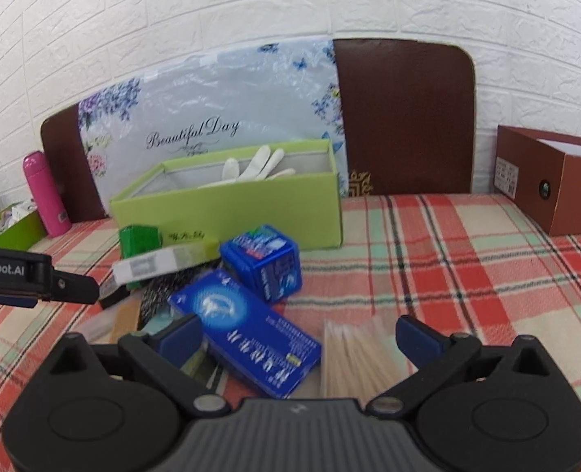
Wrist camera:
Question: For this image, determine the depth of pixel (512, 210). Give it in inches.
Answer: 13.6 in

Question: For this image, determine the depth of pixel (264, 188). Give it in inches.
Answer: 12.0 in

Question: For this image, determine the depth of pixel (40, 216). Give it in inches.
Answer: 20.4 in

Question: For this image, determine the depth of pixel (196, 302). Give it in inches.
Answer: 8.3 in

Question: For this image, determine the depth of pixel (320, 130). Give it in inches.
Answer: 16.8 in

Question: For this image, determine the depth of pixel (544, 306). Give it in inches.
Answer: 8.0 in

